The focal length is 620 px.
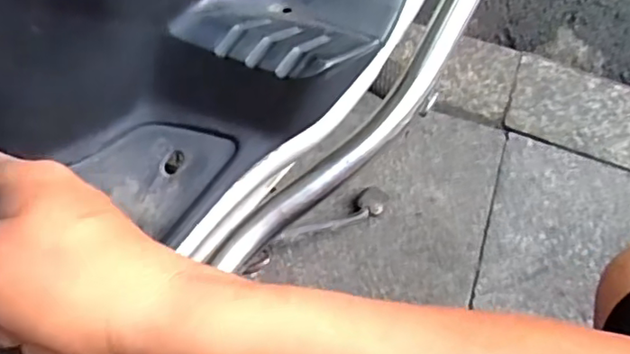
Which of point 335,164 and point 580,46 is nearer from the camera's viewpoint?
point 335,164

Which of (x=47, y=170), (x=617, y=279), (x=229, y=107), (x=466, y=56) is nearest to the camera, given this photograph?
(x=47, y=170)

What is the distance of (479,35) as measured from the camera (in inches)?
33.10

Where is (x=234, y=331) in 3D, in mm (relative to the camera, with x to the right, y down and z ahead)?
(-28, 53, 215)

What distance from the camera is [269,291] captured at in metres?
0.23

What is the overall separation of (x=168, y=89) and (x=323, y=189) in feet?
0.35

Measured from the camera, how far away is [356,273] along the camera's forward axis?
702 millimetres

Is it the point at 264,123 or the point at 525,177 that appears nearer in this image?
the point at 264,123

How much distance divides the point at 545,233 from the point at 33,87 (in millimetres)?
590

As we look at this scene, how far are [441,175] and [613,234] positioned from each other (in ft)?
0.69

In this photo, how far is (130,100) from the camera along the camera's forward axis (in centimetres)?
35.9

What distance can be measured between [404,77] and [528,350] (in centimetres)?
18.7

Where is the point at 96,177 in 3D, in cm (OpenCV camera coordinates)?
(-12.9, 0.0, 36.4)

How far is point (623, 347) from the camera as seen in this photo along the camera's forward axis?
0.23m

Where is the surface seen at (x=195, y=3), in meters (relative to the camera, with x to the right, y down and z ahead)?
(-0.066, -0.095, 0.337)

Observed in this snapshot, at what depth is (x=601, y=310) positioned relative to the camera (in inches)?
15.48

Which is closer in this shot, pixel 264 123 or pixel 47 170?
pixel 47 170

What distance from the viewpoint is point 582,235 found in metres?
0.73

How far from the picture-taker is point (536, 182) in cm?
74.2

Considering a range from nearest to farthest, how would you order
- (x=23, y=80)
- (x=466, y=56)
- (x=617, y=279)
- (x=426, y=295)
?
(x=23, y=80)
(x=617, y=279)
(x=426, y=295)
(x=466, y=56)

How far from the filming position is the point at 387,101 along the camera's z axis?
1.184 feet

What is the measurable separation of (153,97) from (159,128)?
0.02 m

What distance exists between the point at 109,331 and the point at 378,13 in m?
0.24
